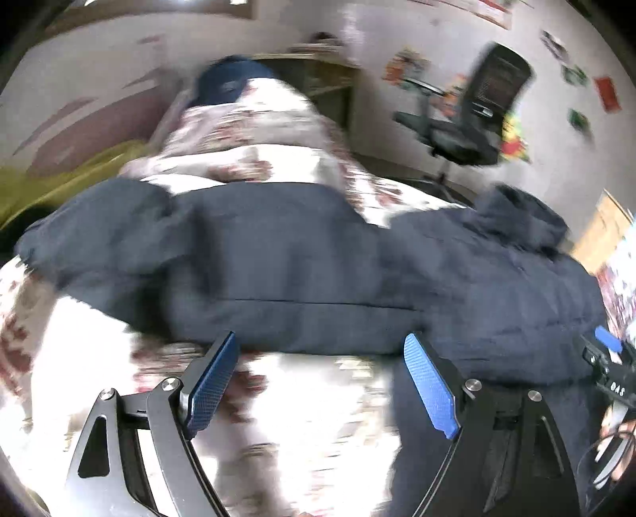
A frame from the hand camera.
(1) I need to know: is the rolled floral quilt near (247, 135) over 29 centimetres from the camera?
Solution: Yes.
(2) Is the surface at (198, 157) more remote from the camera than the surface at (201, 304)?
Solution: Yes.
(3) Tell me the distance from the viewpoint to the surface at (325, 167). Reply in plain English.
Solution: The range from the camera to the surface at (325, 167) is 35.5 centimetres.
